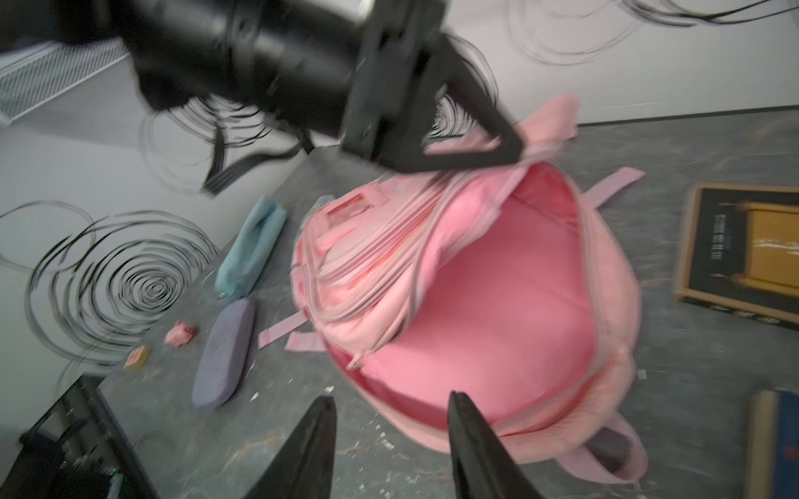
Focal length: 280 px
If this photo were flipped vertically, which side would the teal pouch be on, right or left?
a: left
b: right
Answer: a
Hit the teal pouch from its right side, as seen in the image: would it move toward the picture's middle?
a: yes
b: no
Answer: b
